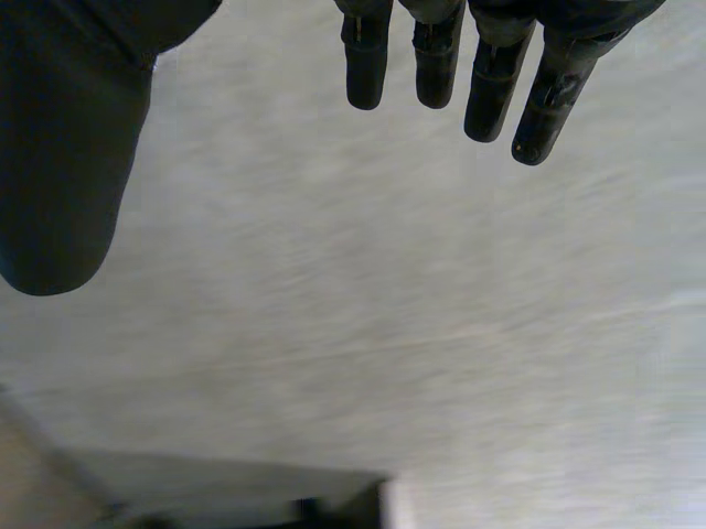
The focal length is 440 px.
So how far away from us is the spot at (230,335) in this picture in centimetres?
78.7 cm
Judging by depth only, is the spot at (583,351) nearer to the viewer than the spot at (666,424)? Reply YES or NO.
YES
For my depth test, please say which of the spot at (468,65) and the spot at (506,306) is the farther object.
the spot at (506,306)
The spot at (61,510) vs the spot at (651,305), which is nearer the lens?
the spot at (651,305)
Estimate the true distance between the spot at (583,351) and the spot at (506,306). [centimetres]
19.3 cm
